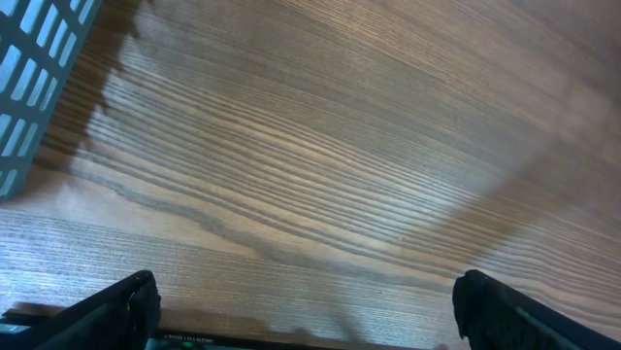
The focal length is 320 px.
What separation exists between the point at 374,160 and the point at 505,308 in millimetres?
304

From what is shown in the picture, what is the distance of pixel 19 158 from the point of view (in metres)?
0.239

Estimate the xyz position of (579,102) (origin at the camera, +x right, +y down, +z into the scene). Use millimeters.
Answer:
(423, -115, 489)

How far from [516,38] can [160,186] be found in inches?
19.97

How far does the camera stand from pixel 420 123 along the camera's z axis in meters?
0.394

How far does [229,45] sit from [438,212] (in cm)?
31.6

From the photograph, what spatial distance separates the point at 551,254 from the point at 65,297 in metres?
0.611

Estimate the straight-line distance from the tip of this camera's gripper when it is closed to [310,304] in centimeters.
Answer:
27.7

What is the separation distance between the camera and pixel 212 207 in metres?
0.316

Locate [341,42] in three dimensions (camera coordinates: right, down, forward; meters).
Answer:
(0.035, -0.153, 0.360)

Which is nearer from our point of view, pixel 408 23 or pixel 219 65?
pixel 219 65

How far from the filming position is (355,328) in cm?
36.7

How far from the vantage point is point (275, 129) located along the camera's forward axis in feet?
1.102

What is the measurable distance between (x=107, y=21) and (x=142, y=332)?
305 millimetres

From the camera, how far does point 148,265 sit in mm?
298

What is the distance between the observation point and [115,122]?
11.37 inches

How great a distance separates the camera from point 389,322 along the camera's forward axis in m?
0.381

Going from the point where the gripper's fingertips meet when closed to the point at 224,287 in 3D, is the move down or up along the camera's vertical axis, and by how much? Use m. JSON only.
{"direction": "down", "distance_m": 0.080}

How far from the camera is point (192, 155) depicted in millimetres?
310

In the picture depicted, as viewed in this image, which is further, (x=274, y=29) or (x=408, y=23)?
(x=408, y=23)

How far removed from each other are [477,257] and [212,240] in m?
0.345

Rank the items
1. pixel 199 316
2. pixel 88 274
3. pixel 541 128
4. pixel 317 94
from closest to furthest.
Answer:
pixel 88 274 → pixel 199 316 → pixel 317 94 → pixel 541 128

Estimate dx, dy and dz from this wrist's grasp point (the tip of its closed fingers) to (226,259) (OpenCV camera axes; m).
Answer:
(-0.085, 0.051, 0.225)

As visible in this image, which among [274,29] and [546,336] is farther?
[274,29]

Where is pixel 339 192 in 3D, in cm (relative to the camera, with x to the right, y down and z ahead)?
(3.2, 1.8, 35.9)

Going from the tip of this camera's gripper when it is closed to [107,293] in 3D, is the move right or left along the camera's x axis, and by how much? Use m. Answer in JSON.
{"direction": "left", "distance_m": 0.049}

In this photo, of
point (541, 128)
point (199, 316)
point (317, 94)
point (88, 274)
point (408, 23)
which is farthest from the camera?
point (541, 128)
